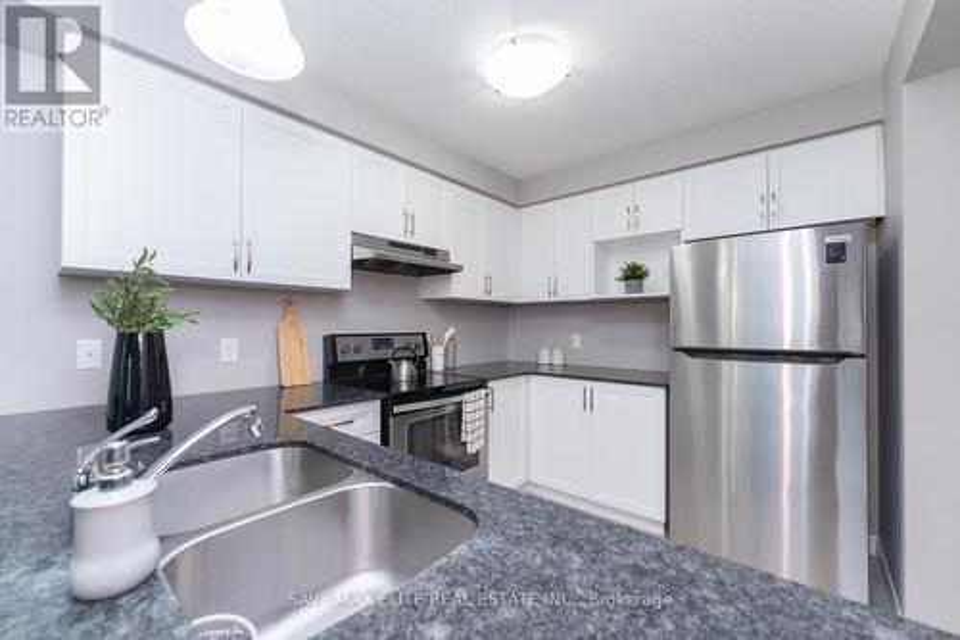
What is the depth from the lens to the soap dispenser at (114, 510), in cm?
50.0
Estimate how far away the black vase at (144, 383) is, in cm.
124.7
